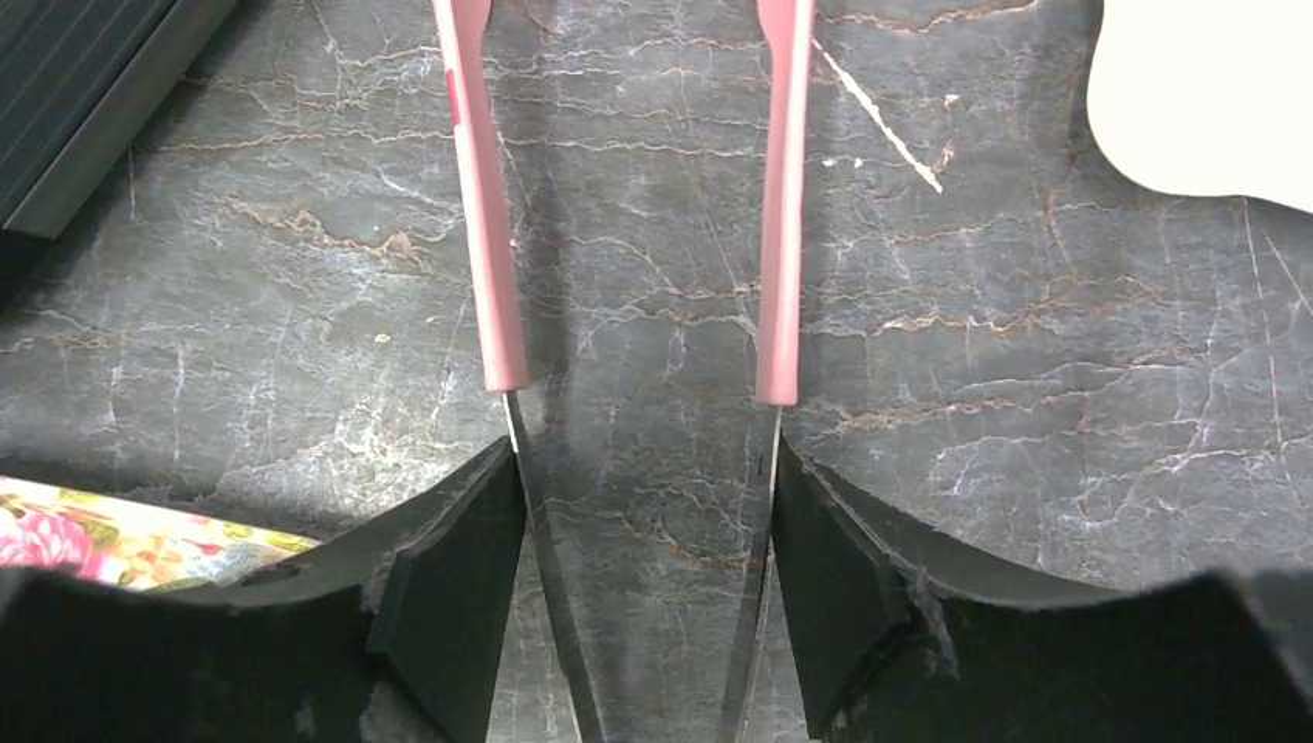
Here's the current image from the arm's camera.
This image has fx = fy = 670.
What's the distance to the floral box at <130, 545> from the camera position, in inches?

5.8 inches.

